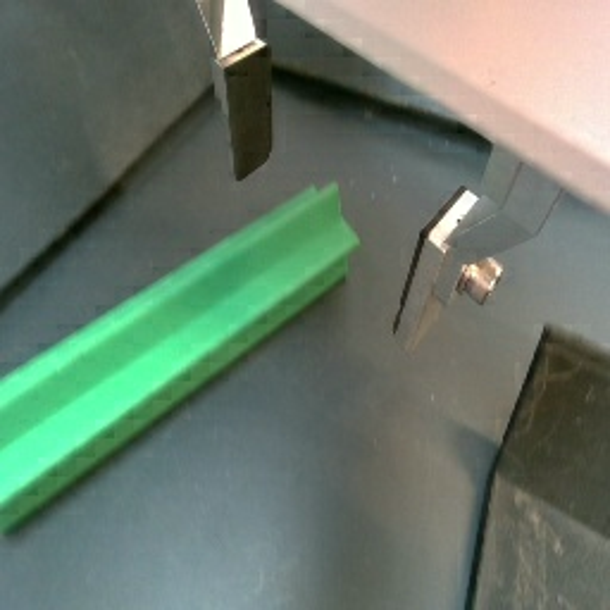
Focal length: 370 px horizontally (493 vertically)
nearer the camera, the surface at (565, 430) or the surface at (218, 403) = surface at (565, 430)
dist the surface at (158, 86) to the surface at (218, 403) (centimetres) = 16
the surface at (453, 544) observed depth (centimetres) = 12
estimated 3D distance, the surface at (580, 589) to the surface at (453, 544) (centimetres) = 3
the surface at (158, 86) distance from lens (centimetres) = 22
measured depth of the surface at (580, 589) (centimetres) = 11
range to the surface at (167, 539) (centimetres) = 12
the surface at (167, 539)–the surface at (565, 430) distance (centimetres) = 13
